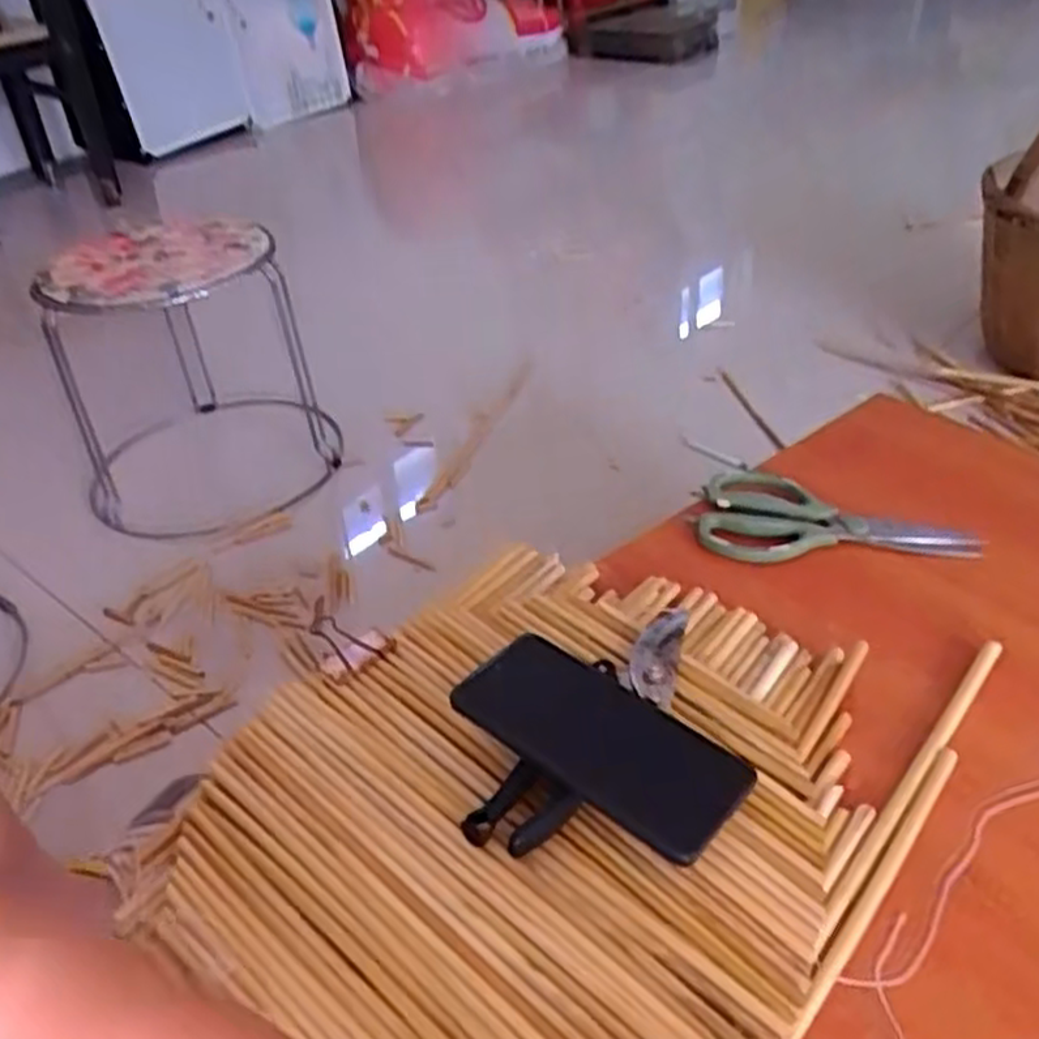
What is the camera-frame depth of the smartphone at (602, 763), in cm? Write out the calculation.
Edge pixels: (466, 815), (733, 813)
Physical span parallel to the image plane ≈ 15.0 cm
Span in the image = √((733 - 466)² + (815 - 813)²) = 267 px
Focal length ≈ 920 px
Depth = focal length · physical span / span in the image = 920 · 15.0 / 267 = 51.7 cm
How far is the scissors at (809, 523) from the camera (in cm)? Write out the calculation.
Edge pixels: (701, 496), (982, 552)
Physical span parallel to the image plane ≈ 22.7 cm
Span in the image = √((982 - 701)² + (552 - 496)²) = 287 px
Depth = focal length · physical span / span in the image = 920 · 22.7 / 287 = 72.8 cm
